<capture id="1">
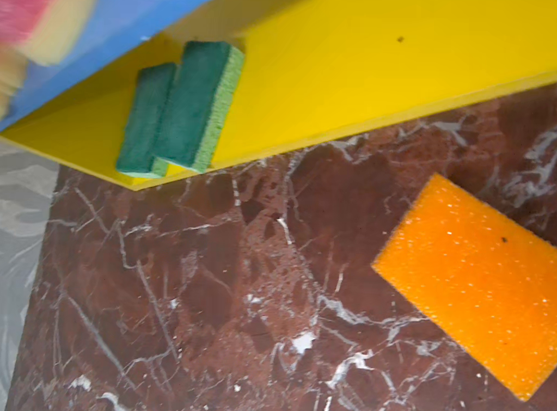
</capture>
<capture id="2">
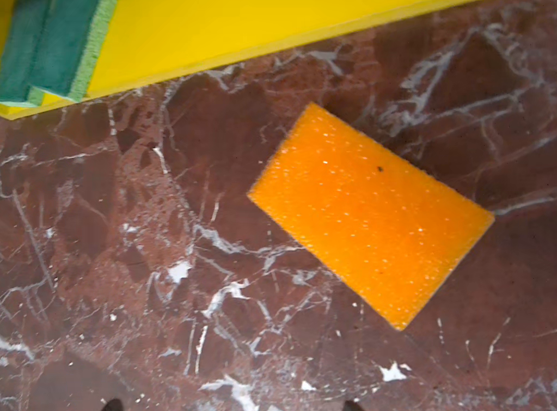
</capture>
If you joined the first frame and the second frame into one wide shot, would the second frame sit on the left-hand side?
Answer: no
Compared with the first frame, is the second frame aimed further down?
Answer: yes
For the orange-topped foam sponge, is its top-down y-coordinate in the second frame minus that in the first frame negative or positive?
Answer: negative
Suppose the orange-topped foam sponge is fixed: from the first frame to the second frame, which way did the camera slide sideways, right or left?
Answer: right
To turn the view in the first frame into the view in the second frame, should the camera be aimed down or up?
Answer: down
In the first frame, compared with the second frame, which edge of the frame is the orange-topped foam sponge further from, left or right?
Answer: left
